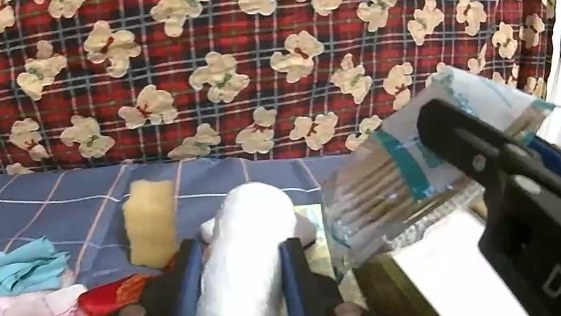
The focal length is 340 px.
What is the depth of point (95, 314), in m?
0.171
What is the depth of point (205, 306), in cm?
10.0
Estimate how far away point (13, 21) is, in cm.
33.0
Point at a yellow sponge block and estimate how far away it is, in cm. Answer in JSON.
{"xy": [150, 218], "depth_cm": 26.0}
